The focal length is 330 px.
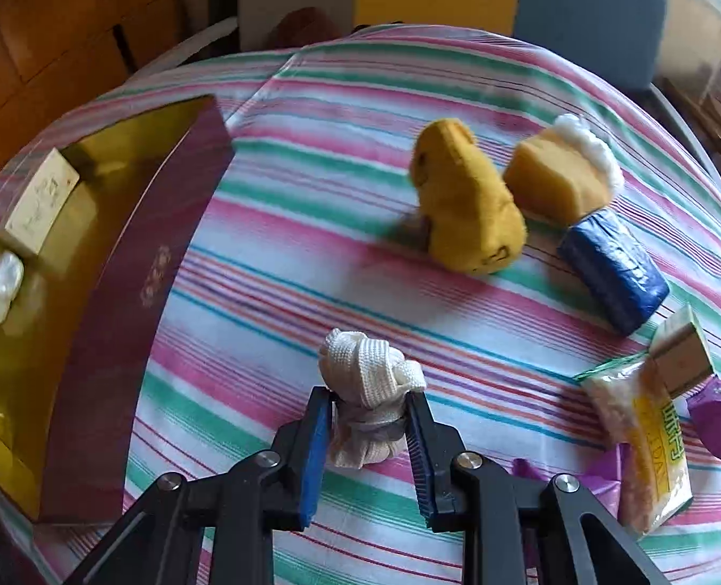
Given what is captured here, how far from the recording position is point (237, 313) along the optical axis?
0.551ft

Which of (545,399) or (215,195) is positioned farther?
(215,195)

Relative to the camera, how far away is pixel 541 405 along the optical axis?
0.140 m

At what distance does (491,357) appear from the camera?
0.154m

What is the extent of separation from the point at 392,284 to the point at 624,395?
0.453 ft

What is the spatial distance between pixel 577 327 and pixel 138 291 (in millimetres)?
242

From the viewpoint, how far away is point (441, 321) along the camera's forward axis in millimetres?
165

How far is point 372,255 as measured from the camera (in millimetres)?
185

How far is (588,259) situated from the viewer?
16.3 cm

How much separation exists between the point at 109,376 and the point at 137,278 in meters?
0.051

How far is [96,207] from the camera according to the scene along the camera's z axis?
8.93 inches

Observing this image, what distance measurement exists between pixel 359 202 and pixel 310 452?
162mm

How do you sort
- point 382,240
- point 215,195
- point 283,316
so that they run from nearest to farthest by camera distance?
point 283,316 → point 382,240 → point 215,195

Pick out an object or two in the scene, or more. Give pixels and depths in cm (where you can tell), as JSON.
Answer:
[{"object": "striped cloth", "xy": [315, 259], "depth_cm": 18.4}, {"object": "blue packet", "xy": [614, 272], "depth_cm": 15.0}, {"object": "rolled white sock", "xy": [366, 392], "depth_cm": 10.6}, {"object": "purple box", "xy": [720, 421]}, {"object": "mustard plush toy", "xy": [467, 205], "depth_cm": 13.9}, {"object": "small carton", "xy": [683, 355]}]

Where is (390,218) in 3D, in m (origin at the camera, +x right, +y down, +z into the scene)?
(0.018, -0.046, 0.199)

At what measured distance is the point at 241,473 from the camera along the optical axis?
6.6cm

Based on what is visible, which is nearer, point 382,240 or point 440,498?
point 440,498

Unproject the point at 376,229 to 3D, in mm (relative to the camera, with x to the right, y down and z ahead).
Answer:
(9, -38, 194)
